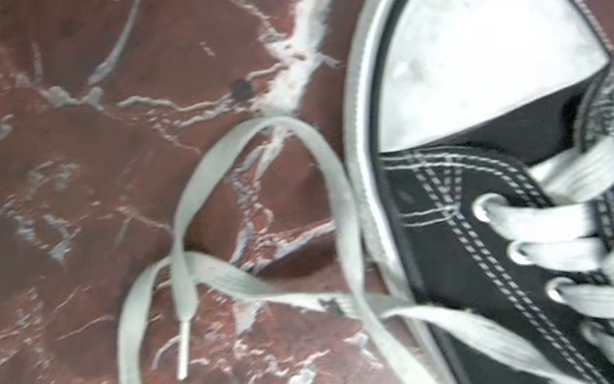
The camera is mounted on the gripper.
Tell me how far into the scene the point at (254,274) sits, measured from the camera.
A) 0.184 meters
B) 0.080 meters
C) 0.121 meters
A
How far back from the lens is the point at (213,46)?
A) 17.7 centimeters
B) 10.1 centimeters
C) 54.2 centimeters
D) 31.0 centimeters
A
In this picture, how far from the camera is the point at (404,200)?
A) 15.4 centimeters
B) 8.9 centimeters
A
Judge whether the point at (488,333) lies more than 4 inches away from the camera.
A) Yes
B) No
A
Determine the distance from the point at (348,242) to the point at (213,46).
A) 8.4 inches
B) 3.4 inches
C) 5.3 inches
B
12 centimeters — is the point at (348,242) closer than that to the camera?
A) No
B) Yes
A
